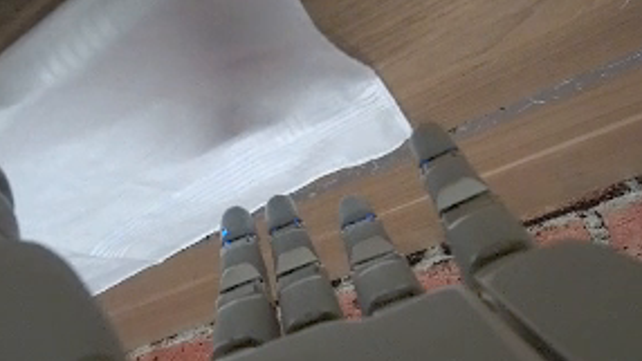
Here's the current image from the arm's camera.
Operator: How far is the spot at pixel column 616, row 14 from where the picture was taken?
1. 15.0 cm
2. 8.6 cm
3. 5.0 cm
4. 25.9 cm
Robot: 4
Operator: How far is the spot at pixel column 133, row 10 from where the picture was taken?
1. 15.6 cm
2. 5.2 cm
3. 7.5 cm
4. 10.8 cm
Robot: 1
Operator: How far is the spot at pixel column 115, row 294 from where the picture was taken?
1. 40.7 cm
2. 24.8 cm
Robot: 1
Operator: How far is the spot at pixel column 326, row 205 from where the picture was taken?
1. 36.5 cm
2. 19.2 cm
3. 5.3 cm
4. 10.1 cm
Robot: 1
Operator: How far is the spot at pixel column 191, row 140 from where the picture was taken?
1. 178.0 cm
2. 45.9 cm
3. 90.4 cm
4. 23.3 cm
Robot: 4
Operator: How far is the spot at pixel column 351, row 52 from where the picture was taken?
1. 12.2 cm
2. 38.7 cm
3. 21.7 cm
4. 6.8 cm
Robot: 3
